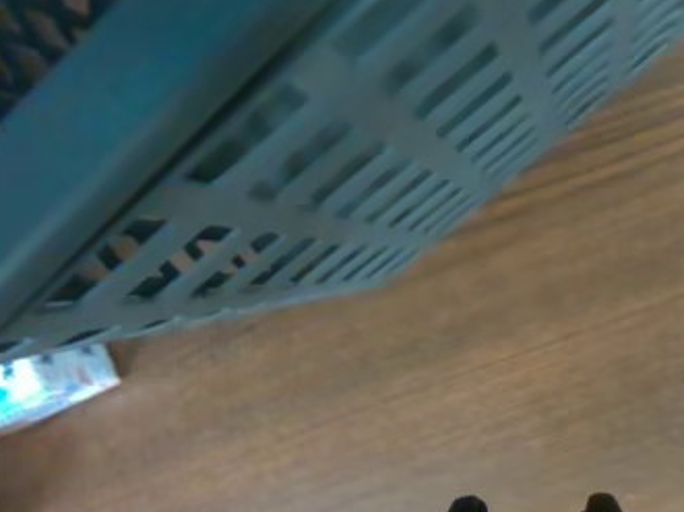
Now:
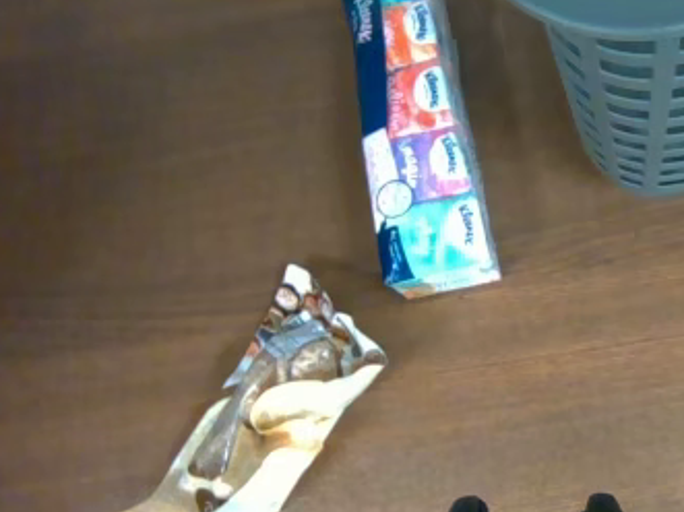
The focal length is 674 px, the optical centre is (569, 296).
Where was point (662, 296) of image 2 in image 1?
[325, 362]
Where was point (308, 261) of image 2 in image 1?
out of view
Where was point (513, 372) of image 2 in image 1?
[164, 498]
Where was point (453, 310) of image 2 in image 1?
[77, 432]
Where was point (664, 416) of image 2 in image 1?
out of view
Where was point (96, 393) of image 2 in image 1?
out of view
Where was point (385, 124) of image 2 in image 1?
out of view
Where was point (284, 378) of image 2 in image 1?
out of view
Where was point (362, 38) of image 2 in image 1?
out of view
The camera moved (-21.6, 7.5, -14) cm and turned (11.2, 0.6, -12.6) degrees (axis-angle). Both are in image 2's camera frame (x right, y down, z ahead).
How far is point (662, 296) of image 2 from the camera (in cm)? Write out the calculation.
Match in image 1: (325, 362)
Lens distortion: small
Corrected for the turn = (325, 362) rotated by (-11.2, -0.6, 12.6) degrees = (286, 440)
Shift in x = 286 - 662 = -376 px
Pixels from centre = 286 - 569 = -283 px
Depth = (focal length × move right - pixels from centre × move ahead) / shift = (674 × (-21.6) - (-283) × (-14)) / (-376) = (-14558.4 - 3962) / (-376) = -18520.4 / (-376) = 49.3 cm
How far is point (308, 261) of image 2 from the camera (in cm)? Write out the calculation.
Match in image 1: out of view, so can't triangulate
Depth by eye ≈ 51.4 cm
